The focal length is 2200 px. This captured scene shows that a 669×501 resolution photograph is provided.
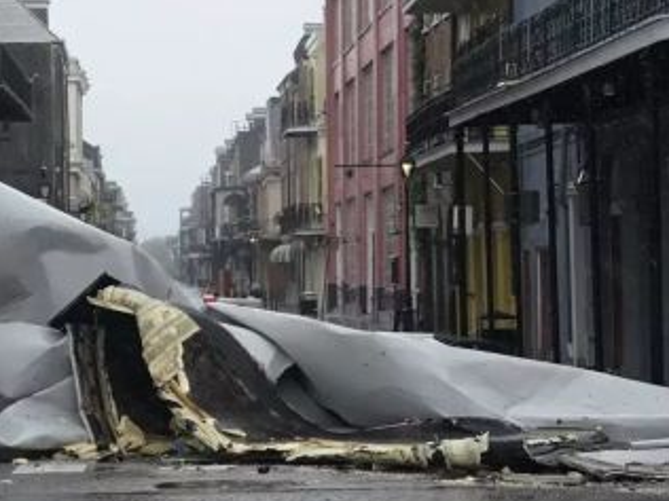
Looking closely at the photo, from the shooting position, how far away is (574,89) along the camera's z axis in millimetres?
26252

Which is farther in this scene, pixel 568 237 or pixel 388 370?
pixel 568 237

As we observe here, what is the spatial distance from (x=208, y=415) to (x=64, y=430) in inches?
42.5

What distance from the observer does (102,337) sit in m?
16.5

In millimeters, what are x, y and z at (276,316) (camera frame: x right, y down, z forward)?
(-440, 495, 16739)

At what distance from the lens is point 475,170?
4084 centimetres

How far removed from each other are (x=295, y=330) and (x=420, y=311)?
102ft

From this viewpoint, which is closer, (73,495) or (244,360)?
(73,495)

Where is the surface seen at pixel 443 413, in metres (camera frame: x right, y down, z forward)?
(0.79, 1.17, 15.92)

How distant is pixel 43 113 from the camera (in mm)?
67979

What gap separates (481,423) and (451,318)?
2129cm

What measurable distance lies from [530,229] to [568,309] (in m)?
2.83

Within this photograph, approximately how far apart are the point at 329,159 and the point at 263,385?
54.2m

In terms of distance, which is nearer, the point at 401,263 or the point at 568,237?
the point at 568,237

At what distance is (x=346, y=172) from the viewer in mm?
64592

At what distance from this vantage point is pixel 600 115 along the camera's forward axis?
30293 millimetres

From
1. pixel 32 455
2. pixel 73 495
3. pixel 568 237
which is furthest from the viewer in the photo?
pixel 568 237

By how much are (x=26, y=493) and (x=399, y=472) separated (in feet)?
8.62

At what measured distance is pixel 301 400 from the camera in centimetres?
1653

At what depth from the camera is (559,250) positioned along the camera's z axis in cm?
3539

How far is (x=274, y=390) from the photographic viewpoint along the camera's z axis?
16264 millimetres

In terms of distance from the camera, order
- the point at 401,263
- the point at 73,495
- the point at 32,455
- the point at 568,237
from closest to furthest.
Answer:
the point at 73,495 → the point at 32,455 → the point at 568,237 → the point at 401,263

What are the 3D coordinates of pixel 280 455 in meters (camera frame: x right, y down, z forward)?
(-0.37, 1.43, 15.43)
